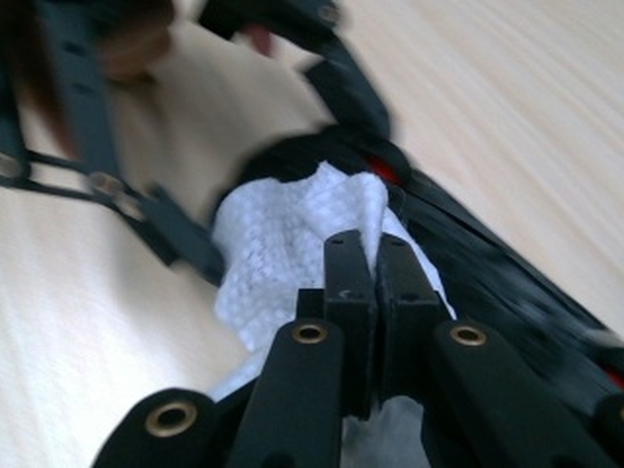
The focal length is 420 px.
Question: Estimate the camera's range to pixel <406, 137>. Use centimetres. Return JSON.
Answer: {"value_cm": 19.8}

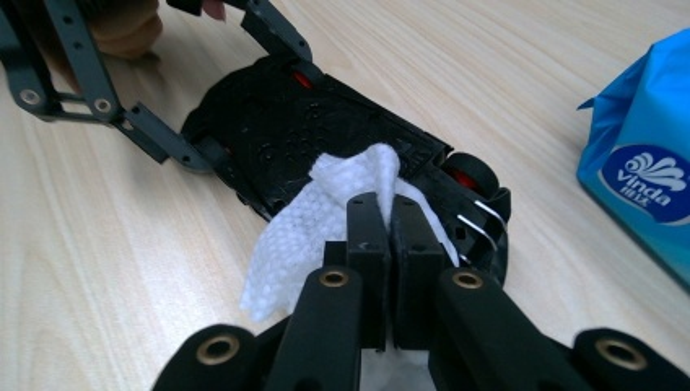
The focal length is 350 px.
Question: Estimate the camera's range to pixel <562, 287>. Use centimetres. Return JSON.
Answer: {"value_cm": 14.3}

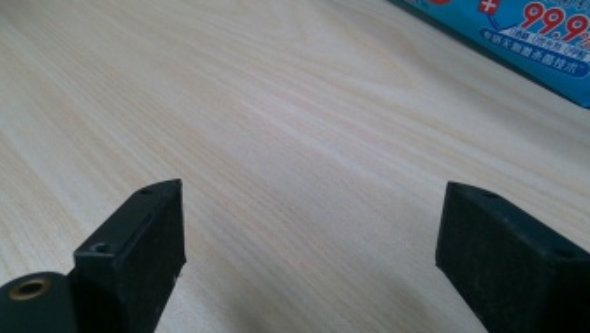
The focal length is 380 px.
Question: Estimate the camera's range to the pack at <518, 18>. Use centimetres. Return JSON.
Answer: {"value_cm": 14.9}

